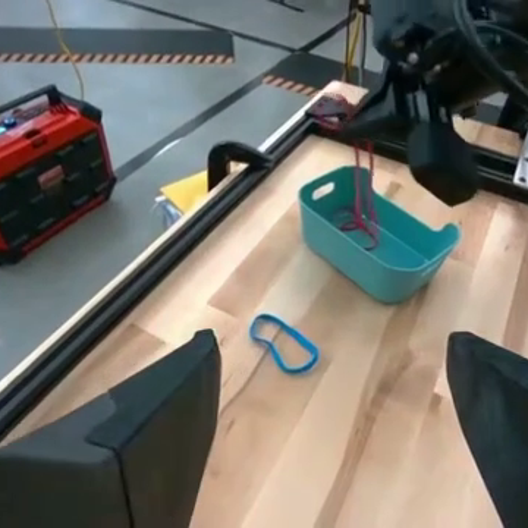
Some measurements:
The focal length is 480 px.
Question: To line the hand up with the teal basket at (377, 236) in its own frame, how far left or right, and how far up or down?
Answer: 8.3 centimeters right; 9.3 centimeters down

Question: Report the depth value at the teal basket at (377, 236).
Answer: 53.2 centimeters

